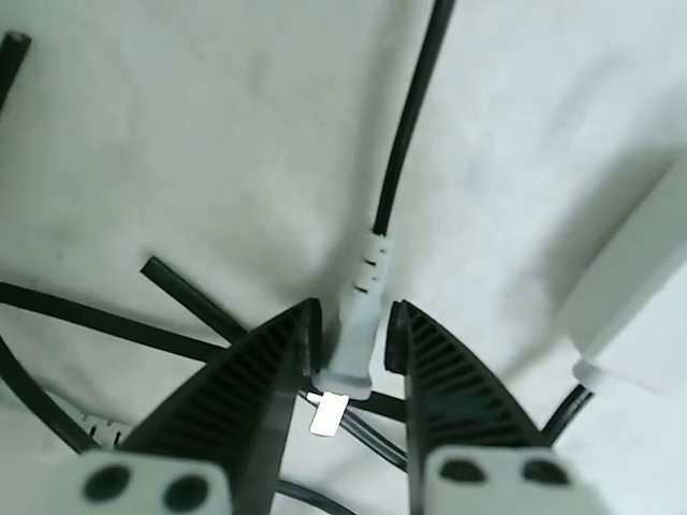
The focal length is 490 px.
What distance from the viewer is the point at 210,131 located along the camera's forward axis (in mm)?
112

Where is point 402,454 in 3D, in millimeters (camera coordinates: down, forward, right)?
(63, 152, 20)

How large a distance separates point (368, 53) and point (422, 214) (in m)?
0.039

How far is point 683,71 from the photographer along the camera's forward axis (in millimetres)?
101

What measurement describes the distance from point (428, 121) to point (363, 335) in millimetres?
55

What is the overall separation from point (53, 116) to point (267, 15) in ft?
0.180

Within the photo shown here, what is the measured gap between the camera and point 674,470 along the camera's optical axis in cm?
15.5

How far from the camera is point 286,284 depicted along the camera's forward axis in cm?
12.9

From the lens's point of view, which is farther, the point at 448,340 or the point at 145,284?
the point at 145,284

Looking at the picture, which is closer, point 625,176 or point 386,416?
point 625,176

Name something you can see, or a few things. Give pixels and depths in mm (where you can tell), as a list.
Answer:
- white plug (353, 337): 125 mm
- black cord (413, 119)

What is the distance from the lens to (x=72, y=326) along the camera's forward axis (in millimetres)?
138

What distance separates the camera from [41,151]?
0.380 feet

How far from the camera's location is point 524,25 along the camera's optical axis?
0.099 metres

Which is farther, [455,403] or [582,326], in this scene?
[582,326]

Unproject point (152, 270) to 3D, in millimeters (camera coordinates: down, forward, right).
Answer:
(5, 127, -48)

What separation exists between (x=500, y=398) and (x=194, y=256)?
8.0 cm

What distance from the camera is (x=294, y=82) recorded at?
0.350ft
